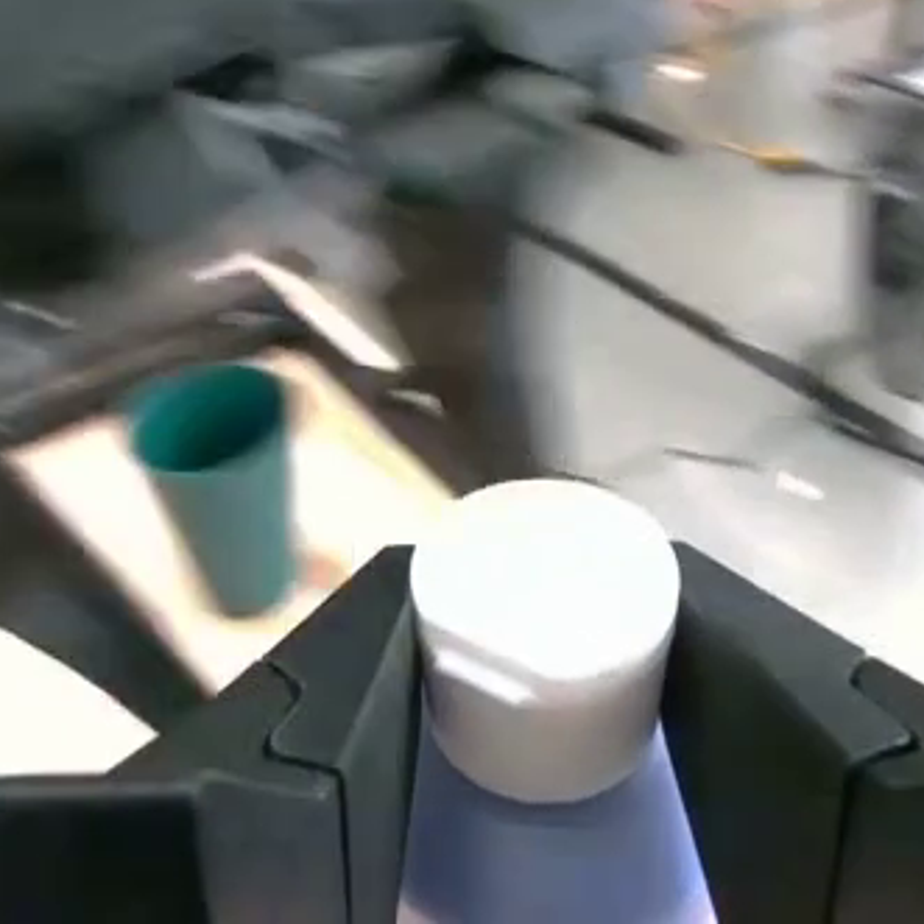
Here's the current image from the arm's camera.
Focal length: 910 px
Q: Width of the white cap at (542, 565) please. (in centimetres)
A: About 2.4 centimetres, judging by the image.
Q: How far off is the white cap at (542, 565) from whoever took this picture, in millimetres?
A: Close to 95 millimetres.
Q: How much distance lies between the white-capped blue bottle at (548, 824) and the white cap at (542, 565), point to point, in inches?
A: Estimated: 1.1 inches.
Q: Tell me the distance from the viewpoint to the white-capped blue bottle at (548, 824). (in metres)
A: Depth: 0.097 metres.
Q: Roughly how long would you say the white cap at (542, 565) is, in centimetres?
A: I make the white cap at (542, 565) about 3.4 centimetres.
